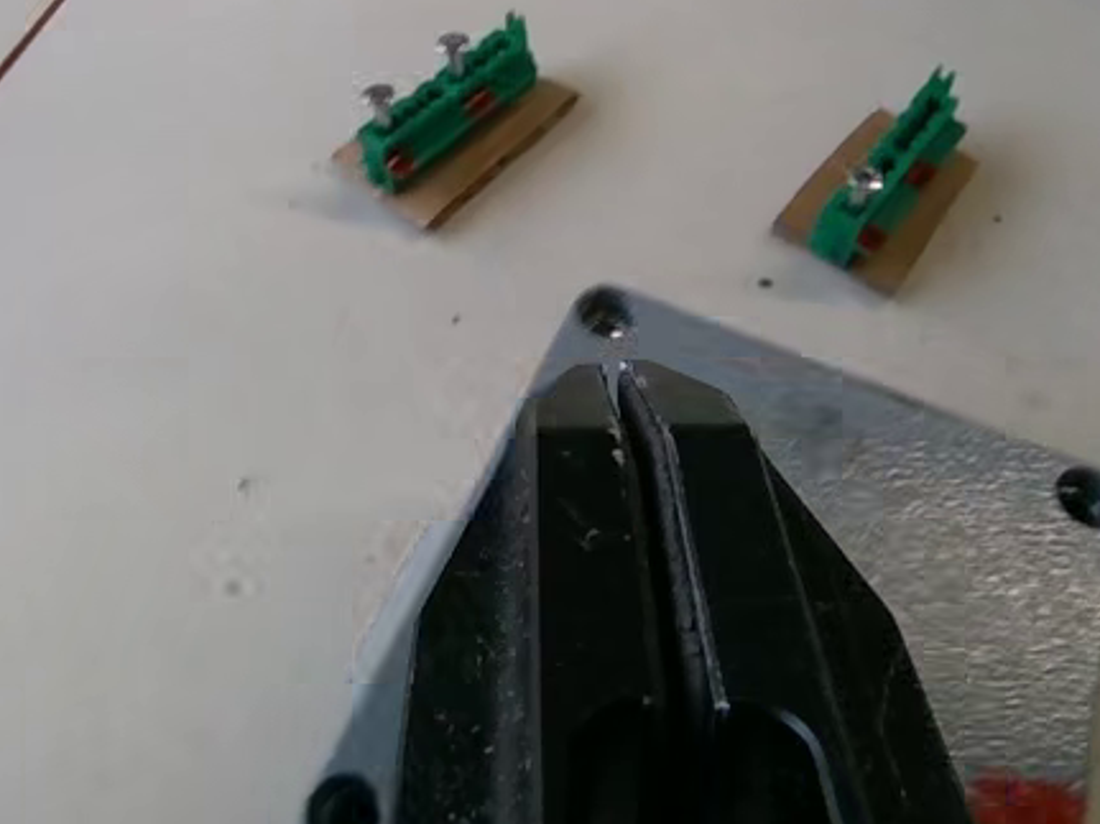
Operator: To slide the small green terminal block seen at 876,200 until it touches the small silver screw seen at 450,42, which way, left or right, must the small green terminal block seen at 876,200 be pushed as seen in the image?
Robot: left
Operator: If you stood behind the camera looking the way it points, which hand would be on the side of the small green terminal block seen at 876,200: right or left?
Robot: right
